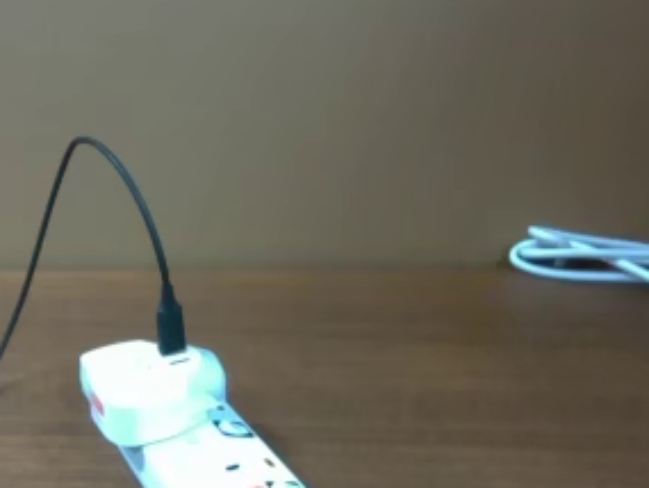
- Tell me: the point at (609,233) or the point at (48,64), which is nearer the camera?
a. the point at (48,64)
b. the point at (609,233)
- a
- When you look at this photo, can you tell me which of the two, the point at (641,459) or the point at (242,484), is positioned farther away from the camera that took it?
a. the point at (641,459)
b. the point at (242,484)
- a
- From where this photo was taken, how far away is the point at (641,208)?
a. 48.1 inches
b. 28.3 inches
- b
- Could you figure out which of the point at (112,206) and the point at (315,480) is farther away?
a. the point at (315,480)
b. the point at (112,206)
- b
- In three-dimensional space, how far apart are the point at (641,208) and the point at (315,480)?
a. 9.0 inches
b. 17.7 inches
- b
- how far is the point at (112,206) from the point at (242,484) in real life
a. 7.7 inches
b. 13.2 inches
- b
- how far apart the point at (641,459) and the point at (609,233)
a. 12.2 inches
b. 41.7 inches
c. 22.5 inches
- a
